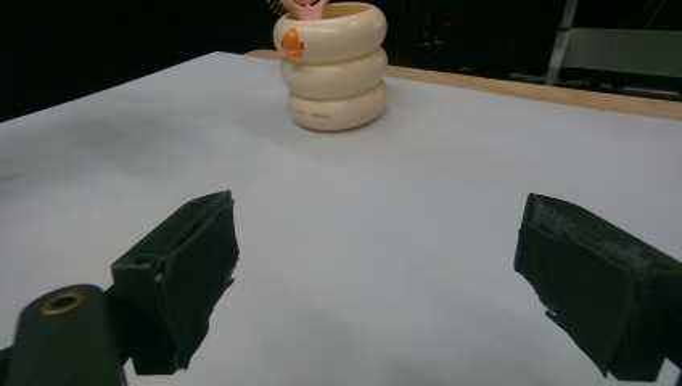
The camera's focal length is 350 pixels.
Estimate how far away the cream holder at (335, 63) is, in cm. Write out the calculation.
True span: about 9.5 cm
Opposite edges: (281, 68), (386, 64)
Span in the image = sqrt((386 - 281)^2 + (68 - 64)^2) = 105 px
Depth = focal length * true span / span in the image = 350 * 9.5 / 105 = 31.7 cm
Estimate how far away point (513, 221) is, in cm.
21.7
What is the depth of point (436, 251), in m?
0.203
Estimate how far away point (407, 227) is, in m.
0.222
